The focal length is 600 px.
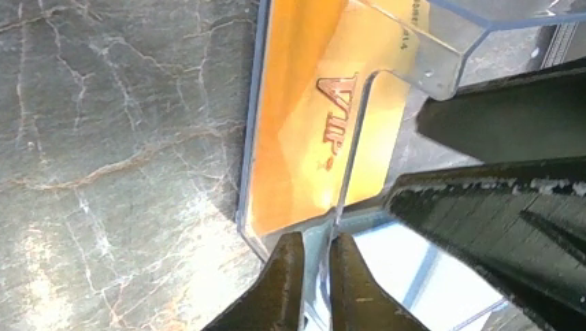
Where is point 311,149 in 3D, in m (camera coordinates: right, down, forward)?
(0.006, -0.005, 0.181)

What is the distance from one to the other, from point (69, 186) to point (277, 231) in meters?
0.073

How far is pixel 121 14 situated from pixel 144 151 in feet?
0.117

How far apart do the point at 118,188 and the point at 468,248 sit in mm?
89

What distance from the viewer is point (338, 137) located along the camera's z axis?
0.601 feet

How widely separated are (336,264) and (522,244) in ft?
0.162

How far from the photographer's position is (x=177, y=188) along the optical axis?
161 mm

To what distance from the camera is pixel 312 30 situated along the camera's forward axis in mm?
156

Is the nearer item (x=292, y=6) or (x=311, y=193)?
(x=292, y=6)

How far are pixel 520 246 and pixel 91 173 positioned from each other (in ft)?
0.339

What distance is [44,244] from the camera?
0.477 feet

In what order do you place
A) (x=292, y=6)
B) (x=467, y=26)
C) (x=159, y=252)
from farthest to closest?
1. (x=467, y=26)
2. (x=159, y=252)
3. (x=292, y=6)

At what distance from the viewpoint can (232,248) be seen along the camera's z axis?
7.38 inches

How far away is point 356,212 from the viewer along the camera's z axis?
0.210 metres

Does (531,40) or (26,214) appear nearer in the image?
(26,214)

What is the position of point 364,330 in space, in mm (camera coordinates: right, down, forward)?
(11, 24, 86)

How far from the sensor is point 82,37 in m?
0.124

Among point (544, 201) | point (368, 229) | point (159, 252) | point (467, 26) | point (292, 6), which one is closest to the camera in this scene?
point (544, 201)

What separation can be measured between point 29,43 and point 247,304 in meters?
0.067

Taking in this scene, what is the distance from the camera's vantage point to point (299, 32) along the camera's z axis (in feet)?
0.505

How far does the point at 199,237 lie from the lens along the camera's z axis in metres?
0.176

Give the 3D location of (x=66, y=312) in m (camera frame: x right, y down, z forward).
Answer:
(-0.061, 0.040, 0.162)

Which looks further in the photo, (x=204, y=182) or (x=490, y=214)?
(x=204, y=182)
